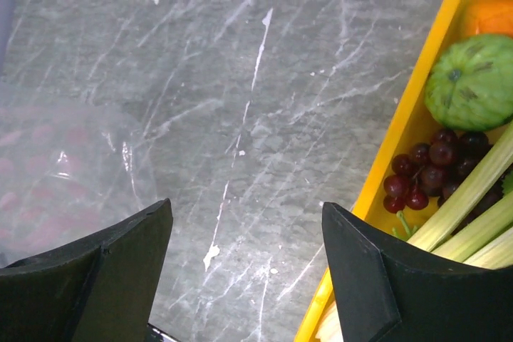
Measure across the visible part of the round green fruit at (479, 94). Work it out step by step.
Actual size ~ 6.9 cm
Edge pixels: (479, 35), (479, 130)
Size in the image = 130 - 35 = 95 px
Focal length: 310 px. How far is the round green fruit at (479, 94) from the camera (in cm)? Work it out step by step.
Depth = focal length * actual size / size in the image = 310 * 6.9 / 95 = 22.5 cm
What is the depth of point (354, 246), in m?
0.098
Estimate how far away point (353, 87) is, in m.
0.330
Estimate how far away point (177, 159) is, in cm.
40.9
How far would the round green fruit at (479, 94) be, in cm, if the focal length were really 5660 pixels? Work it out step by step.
Depth = focal length * actual size / size in the image = 5660 * 6.9 / 95 = 411.1 cm
